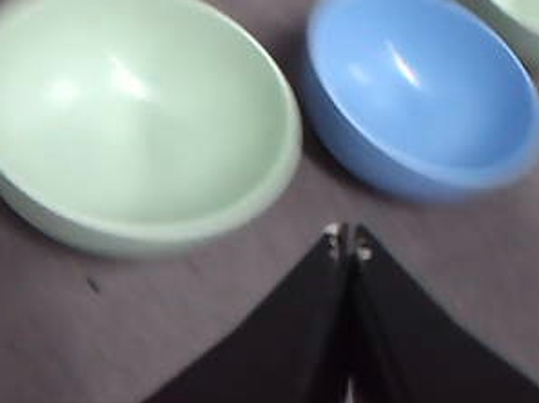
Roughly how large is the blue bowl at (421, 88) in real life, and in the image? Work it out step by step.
Actual span ≈ 13.5 cm
Edges: (318, 0), (503, 185)
Span in the image = sqrt((503 - 318)^2 + (185 - 0)^2) = 262 px
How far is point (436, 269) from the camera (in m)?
0.425
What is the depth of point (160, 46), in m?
0.403
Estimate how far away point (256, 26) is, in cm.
48.8
